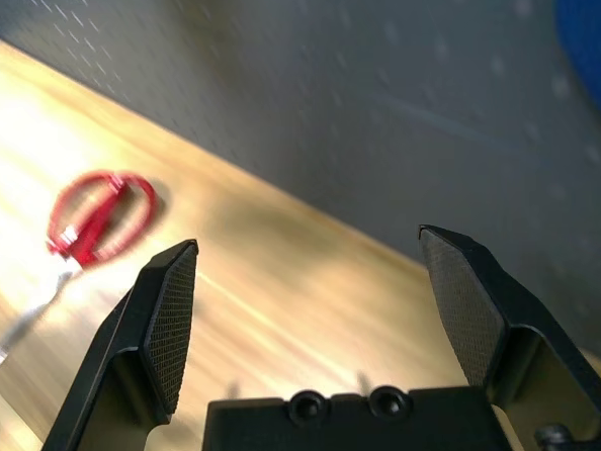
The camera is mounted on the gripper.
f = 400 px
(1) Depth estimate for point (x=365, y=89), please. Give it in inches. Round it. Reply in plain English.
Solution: Looking through the camera, point (x=365, y=89) is about 8 inches away.
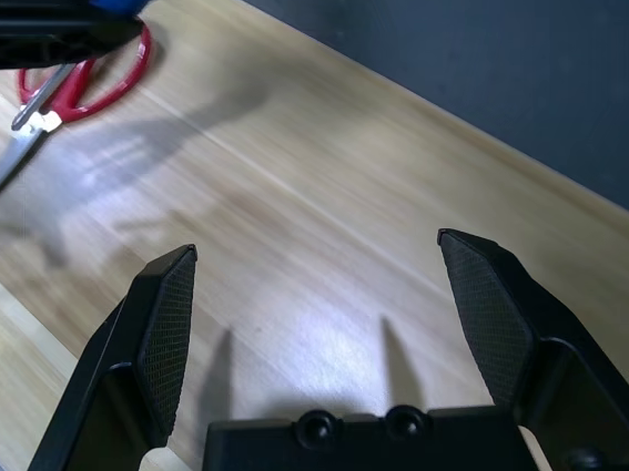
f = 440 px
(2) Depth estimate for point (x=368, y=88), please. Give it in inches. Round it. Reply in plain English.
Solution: Looking through the camera, point (x=368, y=88) is about 11 inches away.
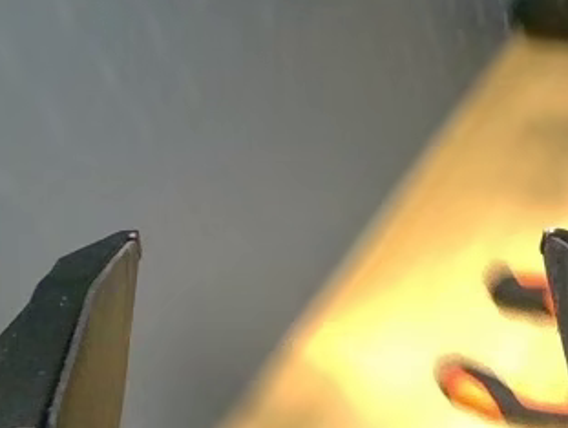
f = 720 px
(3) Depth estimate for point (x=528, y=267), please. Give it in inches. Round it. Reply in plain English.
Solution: Looking through the camera, point (x=528, y=267) is about 13 inches away.
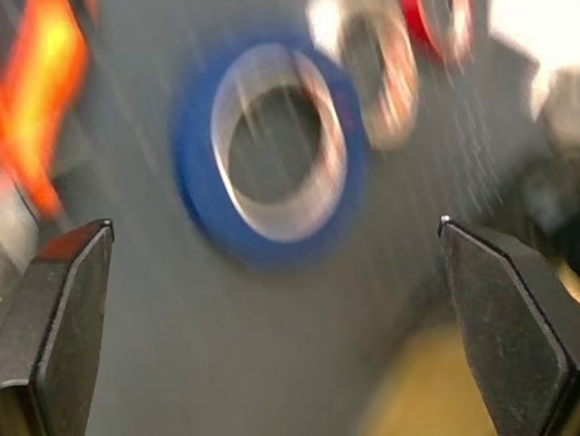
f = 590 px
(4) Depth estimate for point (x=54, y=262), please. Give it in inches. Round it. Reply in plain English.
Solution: Looking through the camera, point (x=54, y=262) is about 4 inches away.
